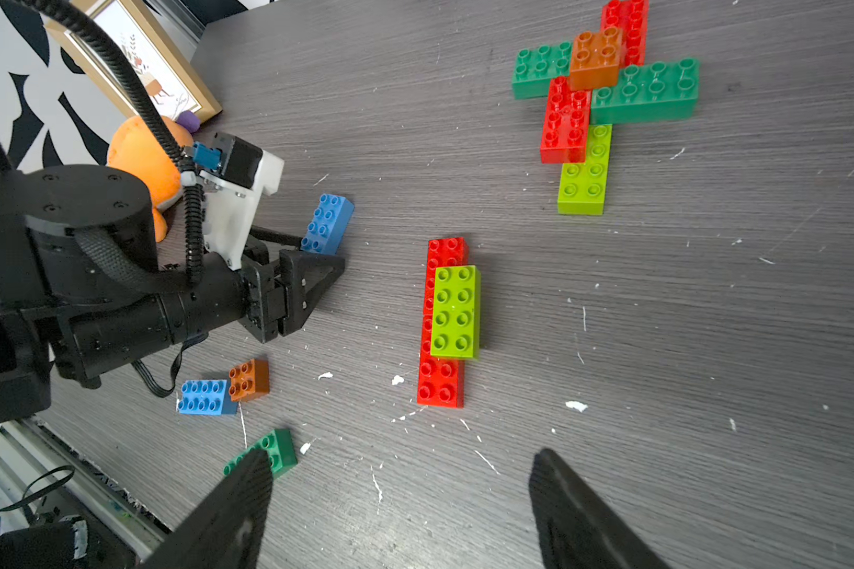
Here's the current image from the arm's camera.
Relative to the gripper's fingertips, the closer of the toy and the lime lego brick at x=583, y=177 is the lime lego brick.
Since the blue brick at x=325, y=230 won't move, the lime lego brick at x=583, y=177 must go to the left in the image to meet it.
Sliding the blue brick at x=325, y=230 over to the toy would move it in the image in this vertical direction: down.
